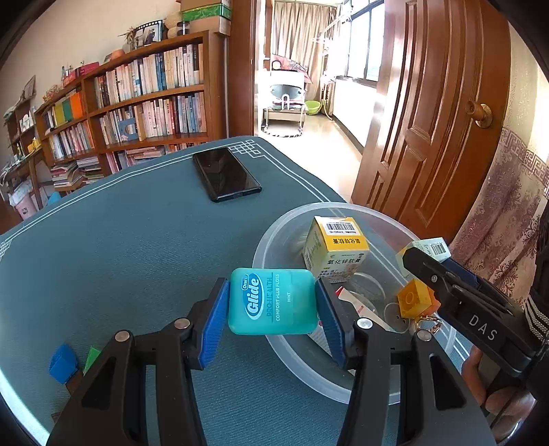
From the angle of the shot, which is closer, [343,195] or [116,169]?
[116,169]

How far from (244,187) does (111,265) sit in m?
0.211

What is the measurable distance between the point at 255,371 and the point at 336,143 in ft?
9.518

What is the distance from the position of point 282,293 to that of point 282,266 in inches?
3.41

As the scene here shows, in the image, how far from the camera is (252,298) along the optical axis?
0.354ft

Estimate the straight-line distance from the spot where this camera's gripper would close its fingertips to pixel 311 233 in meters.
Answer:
0.083

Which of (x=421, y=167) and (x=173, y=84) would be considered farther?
(x=173, y=84)

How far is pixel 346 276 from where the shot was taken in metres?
0.195

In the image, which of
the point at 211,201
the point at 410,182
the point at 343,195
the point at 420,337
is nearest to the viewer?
the point at 420,337

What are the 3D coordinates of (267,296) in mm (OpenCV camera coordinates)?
(-2, 36, 109)

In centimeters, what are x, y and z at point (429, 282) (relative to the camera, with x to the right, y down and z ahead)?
(11.1, 3.8, 11.4)

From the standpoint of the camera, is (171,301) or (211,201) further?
(211,201)

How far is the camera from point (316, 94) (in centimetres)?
368.0

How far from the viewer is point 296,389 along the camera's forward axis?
0.134 metres

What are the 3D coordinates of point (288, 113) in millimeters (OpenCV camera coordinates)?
(257, -1670, 2712)

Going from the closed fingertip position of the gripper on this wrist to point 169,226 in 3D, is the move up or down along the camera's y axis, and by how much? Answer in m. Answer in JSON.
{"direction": "up", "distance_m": 0.038}

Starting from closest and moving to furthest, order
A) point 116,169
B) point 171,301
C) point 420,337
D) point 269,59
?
point 420,337 → point 171,301 → point 116,169 → point 269,59

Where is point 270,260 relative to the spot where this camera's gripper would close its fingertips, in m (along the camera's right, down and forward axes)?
(0.000, -0.008, 0.050)

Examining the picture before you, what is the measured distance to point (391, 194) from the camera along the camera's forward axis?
34.44 inches

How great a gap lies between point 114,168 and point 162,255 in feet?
4.203

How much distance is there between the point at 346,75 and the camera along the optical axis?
2.889m

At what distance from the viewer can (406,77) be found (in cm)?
60.3

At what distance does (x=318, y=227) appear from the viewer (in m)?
0.183

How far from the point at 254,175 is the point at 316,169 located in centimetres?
178.2

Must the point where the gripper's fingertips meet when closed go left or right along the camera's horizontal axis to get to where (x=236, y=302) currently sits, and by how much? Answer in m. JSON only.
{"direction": "left", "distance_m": 0.018}

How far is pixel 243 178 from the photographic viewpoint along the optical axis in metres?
0.317

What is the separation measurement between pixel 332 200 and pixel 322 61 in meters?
4.497
